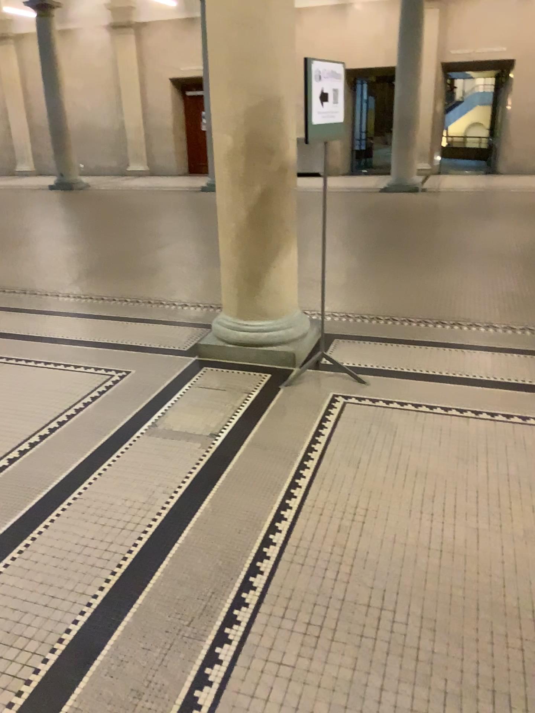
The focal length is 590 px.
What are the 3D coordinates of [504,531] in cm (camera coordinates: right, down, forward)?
(94, 72, 233)

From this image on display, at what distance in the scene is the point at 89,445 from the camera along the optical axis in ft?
9.99

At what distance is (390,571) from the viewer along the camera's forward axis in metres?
2.15

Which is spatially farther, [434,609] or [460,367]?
[460,367]

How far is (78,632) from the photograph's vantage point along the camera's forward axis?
6.28 feet

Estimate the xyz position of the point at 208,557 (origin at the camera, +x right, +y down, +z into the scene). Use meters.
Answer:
(-0.22, 0.79, 2.25)

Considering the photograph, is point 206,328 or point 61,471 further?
point 206,328

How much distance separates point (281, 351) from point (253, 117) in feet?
4.89

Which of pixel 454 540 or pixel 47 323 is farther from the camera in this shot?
pixel 47 323

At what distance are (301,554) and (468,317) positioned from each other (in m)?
2.89

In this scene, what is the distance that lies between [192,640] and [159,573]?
0.34 meters

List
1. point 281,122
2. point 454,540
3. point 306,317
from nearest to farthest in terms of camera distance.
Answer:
1. point 454,540
2. point 281,122
3. point 306,317

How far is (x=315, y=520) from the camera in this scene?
95.9 inches

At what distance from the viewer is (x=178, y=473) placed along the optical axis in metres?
2.79

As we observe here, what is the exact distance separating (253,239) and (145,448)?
61.4 inches

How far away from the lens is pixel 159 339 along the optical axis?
444 cm

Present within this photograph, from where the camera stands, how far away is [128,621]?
6.45 feet

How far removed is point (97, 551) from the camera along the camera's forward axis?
228cm

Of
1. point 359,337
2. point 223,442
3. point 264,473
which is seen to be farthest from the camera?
point 359,337

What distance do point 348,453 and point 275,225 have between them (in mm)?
1642

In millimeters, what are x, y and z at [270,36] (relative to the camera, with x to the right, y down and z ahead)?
(23, -1827, 3449)

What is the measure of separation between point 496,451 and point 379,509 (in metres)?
0.77

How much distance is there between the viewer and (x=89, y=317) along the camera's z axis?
4906 millimetres
